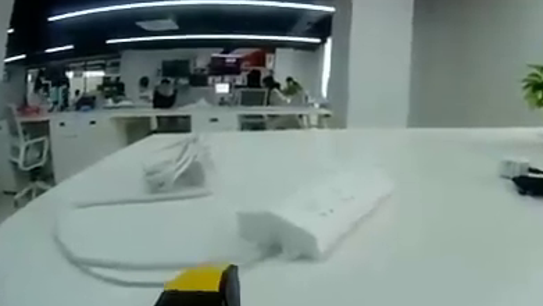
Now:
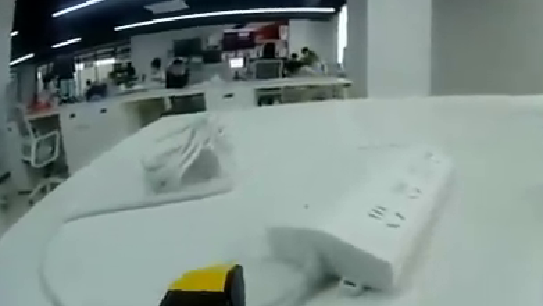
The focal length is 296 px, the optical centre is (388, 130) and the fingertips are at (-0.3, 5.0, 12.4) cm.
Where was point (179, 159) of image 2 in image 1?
[173, 167]
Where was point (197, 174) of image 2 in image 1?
[186, 181]
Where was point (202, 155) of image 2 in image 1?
[191, 166]
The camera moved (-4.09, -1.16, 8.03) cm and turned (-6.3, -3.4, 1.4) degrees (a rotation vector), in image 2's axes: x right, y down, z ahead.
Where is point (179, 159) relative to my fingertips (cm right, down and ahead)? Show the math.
Match in image 1: (173, 167)
Lens distortion: too large to triangulate
Depth ≈ 26.0 cm
Right of the camera ≈ -22.6 cm
Down from the camera ≈ 3.0 cm
Offset = (right, down, depth) - fingertips = (-22.6, 3.0, 26.0) - (-0.3, 5.0, 12.4) = (-22.3, -2.0, 13.6) cm
Would the fingertips close on that exact spot? no
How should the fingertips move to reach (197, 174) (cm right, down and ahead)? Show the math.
Match in image 1: (186, 181)
Lens distortion: too large to triangulate
Depth ≈ 28.0 cm
Right of the camera ≈ -21.5 cm
Down from the camera ≈ 4.9 cm
Offset = (right, down, depth) - fingertips = (-21.5, 4.9, 28.0) - (-0.3, 5.0, 12.4) = (-21.2, -0.1, 15.6) cm
Would the fingertips close on that exact spot? no
